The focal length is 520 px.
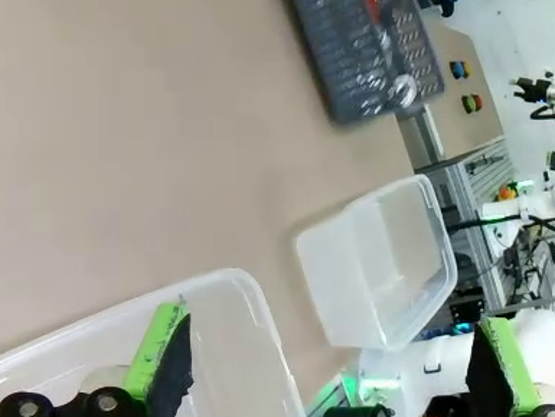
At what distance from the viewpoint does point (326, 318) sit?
696 mm

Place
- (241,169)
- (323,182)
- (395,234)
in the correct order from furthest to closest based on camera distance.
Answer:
(395,234), (323,182), (241,169)

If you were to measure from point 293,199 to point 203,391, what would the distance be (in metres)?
0.303

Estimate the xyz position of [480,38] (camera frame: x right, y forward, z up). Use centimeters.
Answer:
(103.0, 242.4, 86.5)

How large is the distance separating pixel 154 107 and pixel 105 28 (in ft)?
0.354

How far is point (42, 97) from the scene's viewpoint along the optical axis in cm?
46.5

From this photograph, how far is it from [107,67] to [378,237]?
537 millimetres

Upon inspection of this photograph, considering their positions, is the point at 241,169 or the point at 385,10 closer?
the point at 241,169

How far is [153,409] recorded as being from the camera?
10.5 cm

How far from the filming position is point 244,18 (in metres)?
0.746

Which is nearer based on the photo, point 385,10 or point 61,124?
point 61,124

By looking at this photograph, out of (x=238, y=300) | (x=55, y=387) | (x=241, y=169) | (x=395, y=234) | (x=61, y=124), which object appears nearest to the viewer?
(x=55, y=387)

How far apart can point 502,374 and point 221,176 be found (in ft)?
1.765

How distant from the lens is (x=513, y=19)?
2307 mm

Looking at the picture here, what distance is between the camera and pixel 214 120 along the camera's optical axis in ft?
2.110

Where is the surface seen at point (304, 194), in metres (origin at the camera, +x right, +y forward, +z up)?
(0.039, 0.748, 0.021)

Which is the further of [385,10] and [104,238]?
[385,10]

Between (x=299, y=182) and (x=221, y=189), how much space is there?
16.0 cm

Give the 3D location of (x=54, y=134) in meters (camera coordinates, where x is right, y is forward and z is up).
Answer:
(-0.214, 0.466, 0.069)

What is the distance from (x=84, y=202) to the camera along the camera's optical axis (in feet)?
1.563

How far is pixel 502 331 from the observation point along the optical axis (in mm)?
121

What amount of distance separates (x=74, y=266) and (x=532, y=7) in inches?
99.12

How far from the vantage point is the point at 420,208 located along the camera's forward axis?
1033 millimetres
